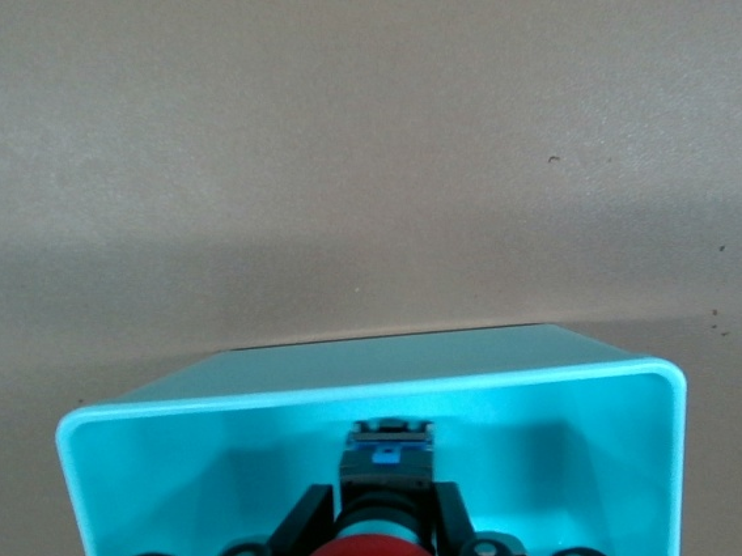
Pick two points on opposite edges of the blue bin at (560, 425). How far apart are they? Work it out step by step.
Physical span ~ 14.3 cm
Edge pixels: (56, 436), (681, 469)
Apparent span = sqrt((681 - 56)**2 + (469 - 436)**2) = 626 px
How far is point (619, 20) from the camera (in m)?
0.16
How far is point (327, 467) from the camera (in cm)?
19.3
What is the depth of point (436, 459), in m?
0.19
